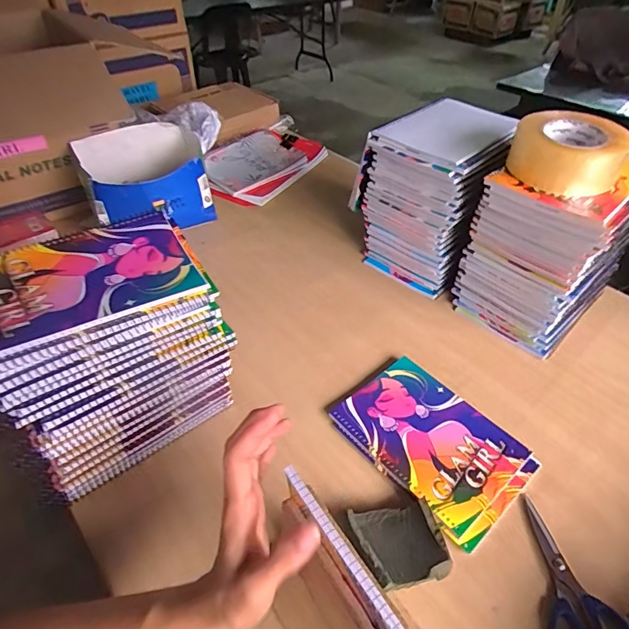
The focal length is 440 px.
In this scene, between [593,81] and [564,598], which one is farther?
[593,81]

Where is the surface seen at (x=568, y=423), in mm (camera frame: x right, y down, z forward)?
(332, 142, 570)

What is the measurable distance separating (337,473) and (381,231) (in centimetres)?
43.1

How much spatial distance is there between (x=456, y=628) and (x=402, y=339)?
1.205 ft

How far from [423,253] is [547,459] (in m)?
0.348

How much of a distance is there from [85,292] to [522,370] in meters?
0.565

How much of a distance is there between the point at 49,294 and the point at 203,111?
2.629 feet

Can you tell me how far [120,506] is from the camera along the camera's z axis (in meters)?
0.486

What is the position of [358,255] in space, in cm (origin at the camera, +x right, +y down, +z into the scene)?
(8.5, -11.5, 84.5)

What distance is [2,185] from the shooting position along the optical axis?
2.726ft

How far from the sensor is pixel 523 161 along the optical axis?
0.575 meters

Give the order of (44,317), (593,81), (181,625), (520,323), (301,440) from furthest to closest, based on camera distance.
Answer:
(593,81)
(520,323)
(301,440)
(44,317)
(181,625)

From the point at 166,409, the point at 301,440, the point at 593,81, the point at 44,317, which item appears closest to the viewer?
the point at 44,317

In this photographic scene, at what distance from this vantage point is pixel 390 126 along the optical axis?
0.682m

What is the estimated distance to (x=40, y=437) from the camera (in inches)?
15.81

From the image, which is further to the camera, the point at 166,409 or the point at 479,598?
the point at 166,409

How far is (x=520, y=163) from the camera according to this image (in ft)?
1.904

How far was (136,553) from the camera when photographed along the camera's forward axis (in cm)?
45.9

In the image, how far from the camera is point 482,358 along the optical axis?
0.640m

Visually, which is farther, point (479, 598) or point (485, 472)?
point (485, 472)

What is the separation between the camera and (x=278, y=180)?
1.045 meters

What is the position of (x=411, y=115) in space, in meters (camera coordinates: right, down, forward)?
(0.155, -0.320, 0.703)

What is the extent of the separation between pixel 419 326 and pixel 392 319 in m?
0.043
